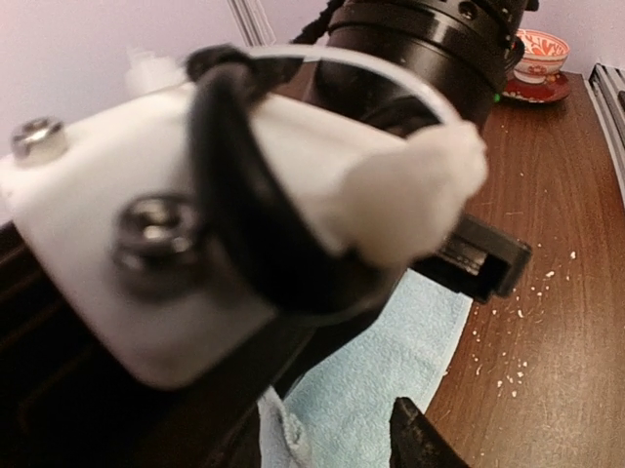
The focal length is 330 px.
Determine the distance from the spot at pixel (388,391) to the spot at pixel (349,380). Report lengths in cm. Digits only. 2.9
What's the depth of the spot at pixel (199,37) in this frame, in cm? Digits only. 55.5
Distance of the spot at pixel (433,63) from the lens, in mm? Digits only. 71
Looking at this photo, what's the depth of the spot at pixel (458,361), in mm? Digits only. 210
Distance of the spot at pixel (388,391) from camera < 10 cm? no
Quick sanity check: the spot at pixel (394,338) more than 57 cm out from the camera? no
